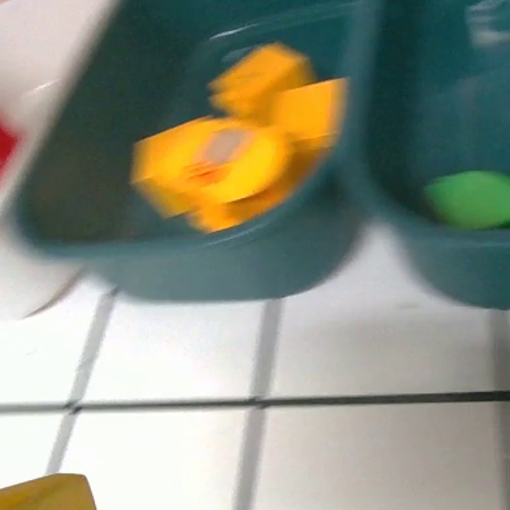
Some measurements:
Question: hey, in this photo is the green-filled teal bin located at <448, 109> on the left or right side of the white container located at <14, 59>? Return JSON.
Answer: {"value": "right"}

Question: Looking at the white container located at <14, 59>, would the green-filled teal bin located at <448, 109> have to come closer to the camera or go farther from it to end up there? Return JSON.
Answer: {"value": "farther"}

